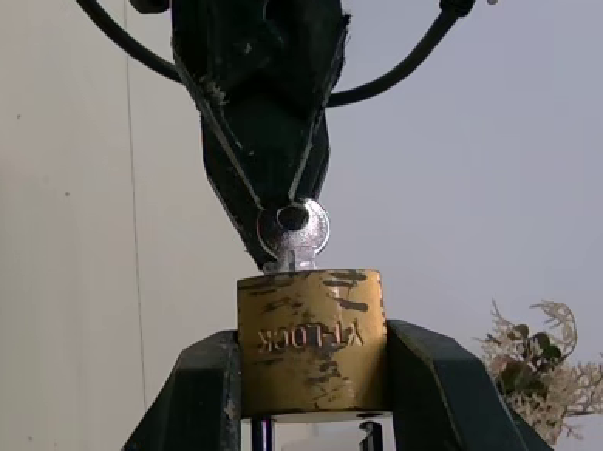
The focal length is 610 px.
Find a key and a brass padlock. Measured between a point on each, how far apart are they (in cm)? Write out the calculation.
Key: pixel (296, 233), depth ≈ 10.7 cm
Brass padlock: pixel (311, 339), depth ≈ 9.3 cm
Offset across the image ≈ 1.7 cm
Depth offset = 10.7 - 9.3 = 1.4 cm
Total distance = sqrt(offset across the image^2 + depth offset^2) = sqrt(1.7^2 + 1.4^2) = 2.2 cm
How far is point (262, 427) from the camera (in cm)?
9.8
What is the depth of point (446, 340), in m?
0.090
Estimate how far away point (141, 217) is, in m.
0.373
